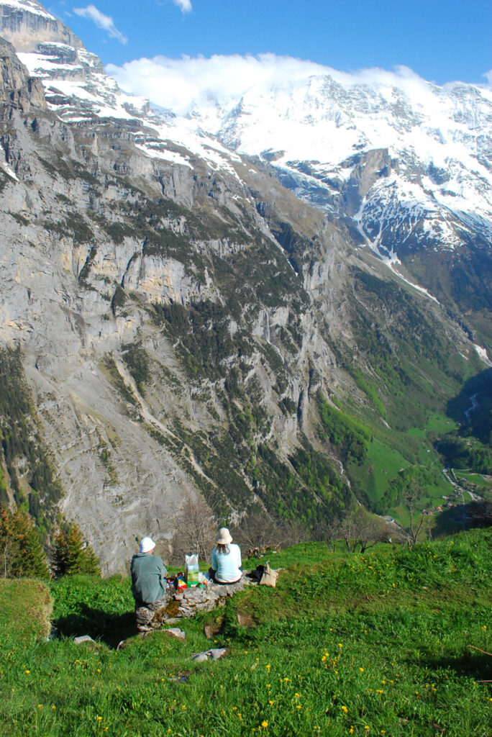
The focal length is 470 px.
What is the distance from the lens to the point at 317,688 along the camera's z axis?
30.7ft

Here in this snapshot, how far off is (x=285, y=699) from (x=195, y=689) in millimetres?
1892

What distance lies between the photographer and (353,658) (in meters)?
11.1

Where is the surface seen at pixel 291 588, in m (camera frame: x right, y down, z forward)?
(1.62, 7.81, 16.59)

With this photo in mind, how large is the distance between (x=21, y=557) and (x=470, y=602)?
37800 mm

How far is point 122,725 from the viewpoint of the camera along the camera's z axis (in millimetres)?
8266

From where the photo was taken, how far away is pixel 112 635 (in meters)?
16.2

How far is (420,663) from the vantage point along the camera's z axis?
1075cm

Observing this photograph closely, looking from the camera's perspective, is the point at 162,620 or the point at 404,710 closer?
the point at 404,710

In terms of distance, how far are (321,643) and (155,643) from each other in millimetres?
4901

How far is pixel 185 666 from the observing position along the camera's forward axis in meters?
11.3

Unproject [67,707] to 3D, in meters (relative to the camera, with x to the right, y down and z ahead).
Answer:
(-3.37, 6.41, 8.84)

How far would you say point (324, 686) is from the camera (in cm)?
944

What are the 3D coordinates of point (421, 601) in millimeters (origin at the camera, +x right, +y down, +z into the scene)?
(5472, 7240, 14523)

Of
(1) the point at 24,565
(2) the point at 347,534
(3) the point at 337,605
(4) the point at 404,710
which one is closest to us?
(4) the point at 404,710

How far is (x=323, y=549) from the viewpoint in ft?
101

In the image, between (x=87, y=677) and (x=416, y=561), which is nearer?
(x=87, y=677)

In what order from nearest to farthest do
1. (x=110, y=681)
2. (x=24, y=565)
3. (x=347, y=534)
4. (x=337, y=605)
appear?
(x=110, y=681) → (x=337, y=605) → (x=24, y=565) → (x=347, y=534)

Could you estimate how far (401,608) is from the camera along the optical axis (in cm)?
1402

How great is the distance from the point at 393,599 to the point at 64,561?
34.3 m

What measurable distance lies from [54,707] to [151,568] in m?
6.27

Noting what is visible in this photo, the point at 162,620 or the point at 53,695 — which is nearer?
the point at 53,695

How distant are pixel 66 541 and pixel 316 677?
38.9 meters
